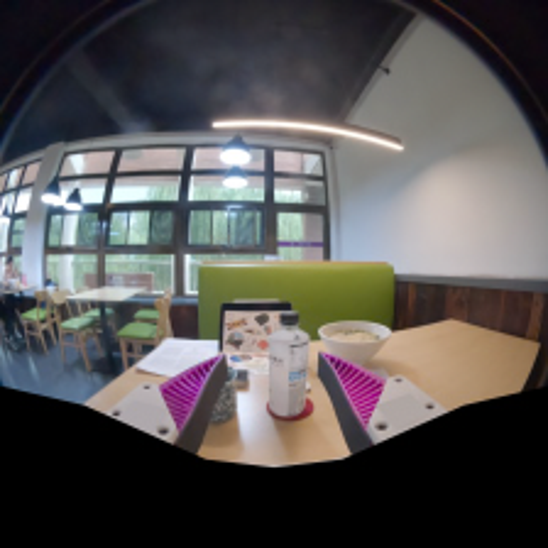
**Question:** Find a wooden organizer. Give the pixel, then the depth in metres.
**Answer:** I don't see any wooden organizer in this image.

